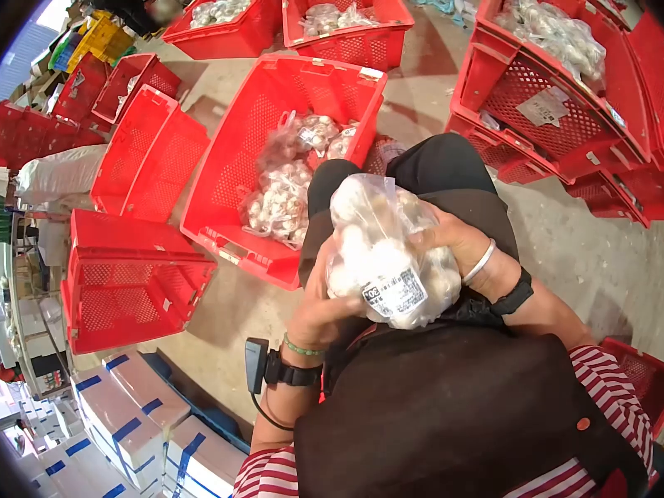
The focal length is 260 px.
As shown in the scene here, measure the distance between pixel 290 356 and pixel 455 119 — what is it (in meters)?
0.77

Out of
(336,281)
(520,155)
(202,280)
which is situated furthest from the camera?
(202,280)

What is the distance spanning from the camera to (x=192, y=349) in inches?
39.68

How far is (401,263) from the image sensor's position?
239 mm

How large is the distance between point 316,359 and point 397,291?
14.4 cm

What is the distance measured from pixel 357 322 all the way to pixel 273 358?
0.448 ft

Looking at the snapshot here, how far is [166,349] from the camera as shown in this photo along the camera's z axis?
40.65 inches

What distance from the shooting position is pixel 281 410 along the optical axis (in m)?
0.28

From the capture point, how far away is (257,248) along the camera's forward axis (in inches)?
30.11

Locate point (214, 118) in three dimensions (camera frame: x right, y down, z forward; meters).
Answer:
(-0.554, -0.609, 0.988)

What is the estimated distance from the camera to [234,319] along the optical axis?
0.97 meters

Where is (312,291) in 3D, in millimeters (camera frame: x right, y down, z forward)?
(-22, 48, 284)

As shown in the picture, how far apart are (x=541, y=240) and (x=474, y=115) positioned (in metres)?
0.58

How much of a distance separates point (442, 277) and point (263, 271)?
0.46 m

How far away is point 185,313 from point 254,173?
0.68 metres

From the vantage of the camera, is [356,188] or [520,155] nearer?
[356,188]

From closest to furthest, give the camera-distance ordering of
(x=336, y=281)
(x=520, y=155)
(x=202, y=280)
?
1. (x=336, y=281)
2. (x=520, y=155)
3. (x=202, y=280)

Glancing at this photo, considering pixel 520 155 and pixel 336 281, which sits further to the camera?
pixel 520 155

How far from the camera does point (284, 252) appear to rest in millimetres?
840

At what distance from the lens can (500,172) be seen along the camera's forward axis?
0.73 meters

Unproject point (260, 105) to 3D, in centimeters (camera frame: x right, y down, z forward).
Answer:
(-24.4, -47.8, 72.7)

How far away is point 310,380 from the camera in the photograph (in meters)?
0.29

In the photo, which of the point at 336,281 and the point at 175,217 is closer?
the point at 336,281
